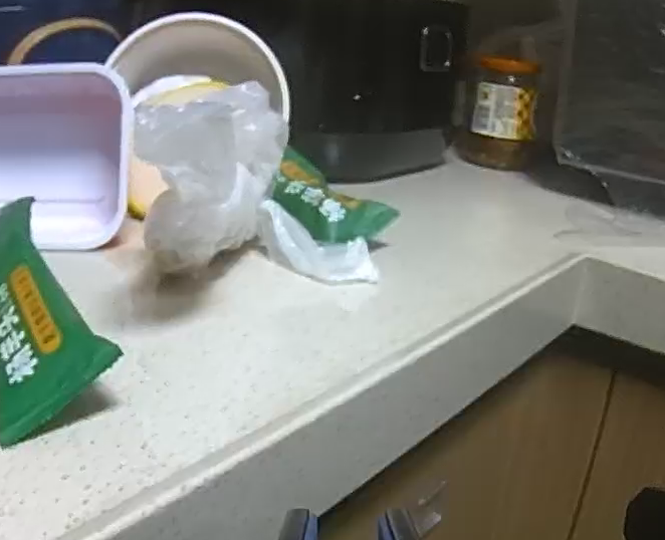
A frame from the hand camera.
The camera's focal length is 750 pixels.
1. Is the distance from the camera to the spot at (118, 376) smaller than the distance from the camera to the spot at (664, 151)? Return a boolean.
true
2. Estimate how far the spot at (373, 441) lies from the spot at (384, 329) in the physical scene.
around 63 millimetres
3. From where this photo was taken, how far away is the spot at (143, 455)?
around 253 millimetres
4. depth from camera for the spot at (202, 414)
around 280 millimetres
